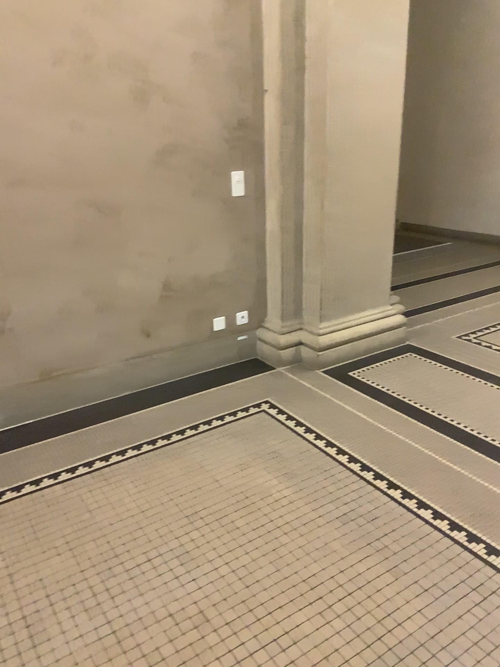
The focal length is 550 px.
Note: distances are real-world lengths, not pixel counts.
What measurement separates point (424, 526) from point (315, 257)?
5.85 feet

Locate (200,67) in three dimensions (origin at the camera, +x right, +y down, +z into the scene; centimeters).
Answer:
(-27, -142, 305)

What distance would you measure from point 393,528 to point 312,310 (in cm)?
168

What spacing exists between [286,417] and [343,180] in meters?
1.49

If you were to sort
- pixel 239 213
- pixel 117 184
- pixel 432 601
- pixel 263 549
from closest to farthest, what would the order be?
pixel 432 601 < pixel 263 549 < pixel 117 184 < pixel 239 213

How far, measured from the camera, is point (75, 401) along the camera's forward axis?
3.17m

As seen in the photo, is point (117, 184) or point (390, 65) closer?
point (117, 184)

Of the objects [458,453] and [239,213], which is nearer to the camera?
[458,453]

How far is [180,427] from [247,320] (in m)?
1.05

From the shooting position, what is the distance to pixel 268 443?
2746 millimetres

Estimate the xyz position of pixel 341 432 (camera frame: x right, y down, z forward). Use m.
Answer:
(0.47, 0.54, 2.82)

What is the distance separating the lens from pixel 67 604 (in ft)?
6.00

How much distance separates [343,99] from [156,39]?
3.62 feet

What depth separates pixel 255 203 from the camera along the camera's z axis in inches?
138

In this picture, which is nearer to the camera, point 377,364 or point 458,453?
point 458,453

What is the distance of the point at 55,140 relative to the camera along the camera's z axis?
2.73 meters

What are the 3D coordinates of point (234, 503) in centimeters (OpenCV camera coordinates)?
(-6, 73, 230)

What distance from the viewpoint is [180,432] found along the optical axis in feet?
9.38

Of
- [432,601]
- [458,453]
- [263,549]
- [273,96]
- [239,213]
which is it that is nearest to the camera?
[432,601]

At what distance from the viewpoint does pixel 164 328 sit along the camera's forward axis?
11.1ft

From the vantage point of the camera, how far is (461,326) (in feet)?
13.8

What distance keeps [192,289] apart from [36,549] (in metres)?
1.77

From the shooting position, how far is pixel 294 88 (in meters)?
3.21
